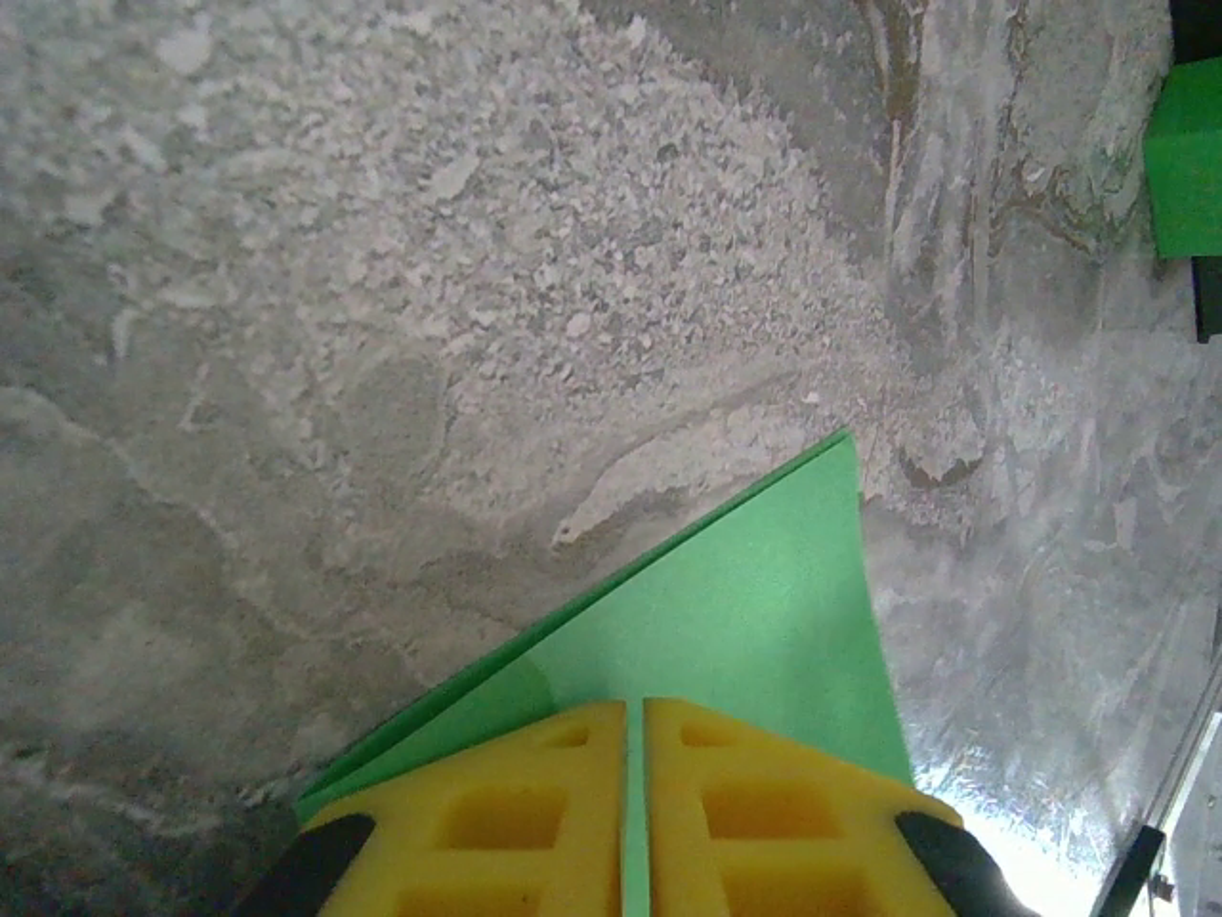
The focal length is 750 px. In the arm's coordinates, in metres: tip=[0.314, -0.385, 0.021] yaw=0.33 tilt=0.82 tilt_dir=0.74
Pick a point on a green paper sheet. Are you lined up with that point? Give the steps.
Green paper sheet: at (739, 619)
Where the gripper would land if lowered vertically: (607, 729)
Gap right in the picture ≈ 0.027 m
Gap up in the picture ≈ 0.008 m
Picture right, in the arm's axes = (cos(yaw), sin(yaw)) = (cos(0.33), sin(0.33)) = (0.946, 0.324)
Picture up, in the arm's axes = (-sin(yaw), cos(yaw)) = (-0.324, 0.946)
Move = gap right × picture right + gap up × picture up = 0.027 × (0.946, 0.324) + 0.008 × (-0.324, 0.946) = (0.023, 0.016) m
New position = tip + move = (0.314, -0.385) + (0.023, 0.016) = (0.337, -0.369) m
Distance to move = √(0.023² + 0.016²) = 0.028 m
Lined up (within 0.02 m)? 0.028 ≥ 0.02, so no
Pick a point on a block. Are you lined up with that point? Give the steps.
Block: at (1186, 125)
Where the gripper would land if lowered vertically: (607, 729)
Gap right in the picture ≈ 0.207 m
Gap up in the picture ≈ 0.109 m
Picture right, in the arm's axes = (cos(yaw), sin(yaw)) = (cos(0.33), sin(0.33)) = (0.946, 0.324)
Picture up, in the arm's axes = (-sin(yaw), cos(yaw)) = (-0.324, 0.946)
Move = gap right × picture right + gap up × picture up = 0.207 × (0.946, 0.324) + 0.109 × (-0.324, 0.946) = (0.161, 0.170) m
New position = tip + move = (0.314, -0.385) + (0.161, 0.170) = (0.475, -0.215) m
Distance to move = √(0.161² + 0.170²) = 0.234 m
Lined up (within 0.02 m)? 0.234 ≥ 0.02, so no
